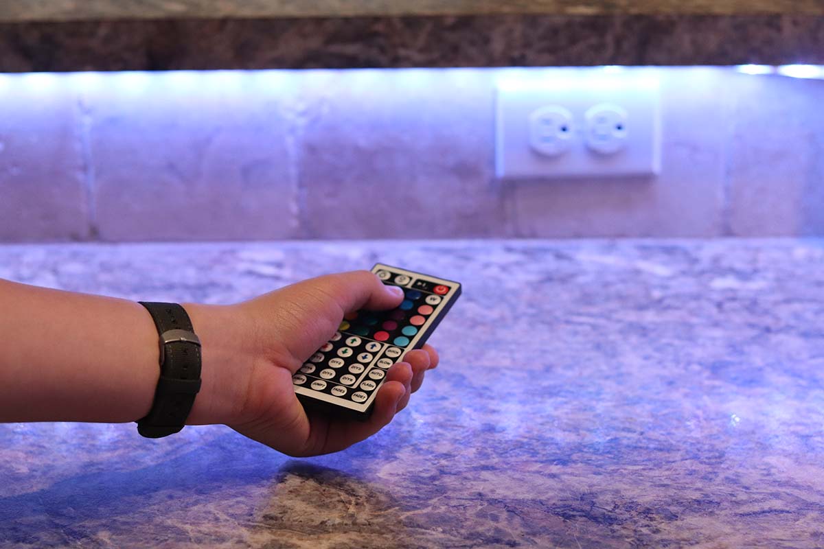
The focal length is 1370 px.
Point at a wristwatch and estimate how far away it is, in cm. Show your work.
Pixel: (172, 370)
Opposite edges: (167, 434), (177, 305)
Size in the image = √((177 - 167)² + (434 - 305)²) = 129 px
Physical size ≈ 5.9 cm
Distance from the camera = focal length · physical size / size in the image = 1370 · 5.9 / 129 = 62.7 cm
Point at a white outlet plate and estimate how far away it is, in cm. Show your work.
Pixel: (581, 138)
Opposite edges: (495, 132), (660, 123)
Size in the image = √((660 - 495)² + (132 - 123)²) = 165 px
Physical size ≈ 13.2 cm
Distance from the camera = focal length · physical size / size in the image = 1370 · 13.2 / 165 = 109.6 cm
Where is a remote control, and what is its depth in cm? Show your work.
Pixel: (372, 344)
Opposite edges: (306, 407), (440, 278)
Size in the image = √((440 - 306)² + (407 - 278)²) = 186 px
Physical size ≈ 9.5 cm
Distance from the camera = focal length · physical size / size in the image = 1370 · 9.5 / 186 = 70.0 cm
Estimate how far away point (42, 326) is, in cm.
58.9
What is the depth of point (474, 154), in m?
1.113
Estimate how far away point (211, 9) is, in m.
0.949
